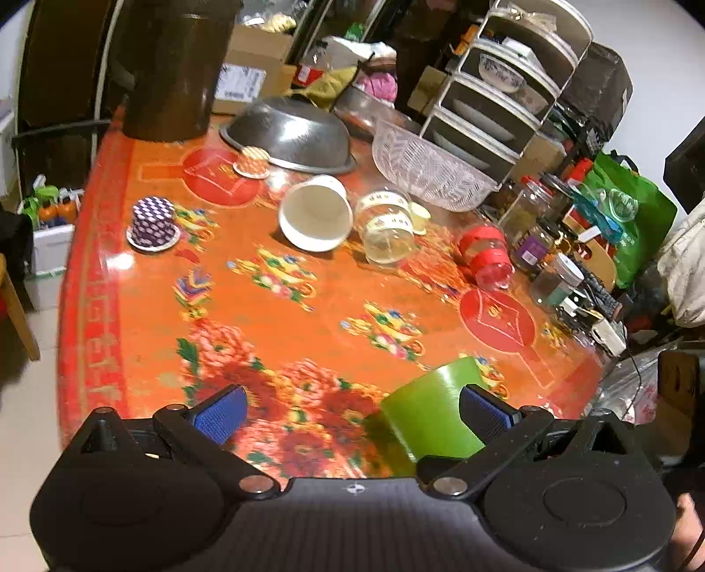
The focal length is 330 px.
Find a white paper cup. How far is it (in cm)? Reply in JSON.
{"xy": [317, 213], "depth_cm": 30.4}
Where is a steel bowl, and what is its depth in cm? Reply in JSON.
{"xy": [291, 132], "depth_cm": 44.3}
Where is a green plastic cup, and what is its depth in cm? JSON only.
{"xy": [429, 413], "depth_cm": 17.6}
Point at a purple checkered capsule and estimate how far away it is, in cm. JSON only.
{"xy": [153, 220], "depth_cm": 22.6}
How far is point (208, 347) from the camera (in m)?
0.213
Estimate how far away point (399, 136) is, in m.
0.446
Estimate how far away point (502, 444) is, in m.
0.073
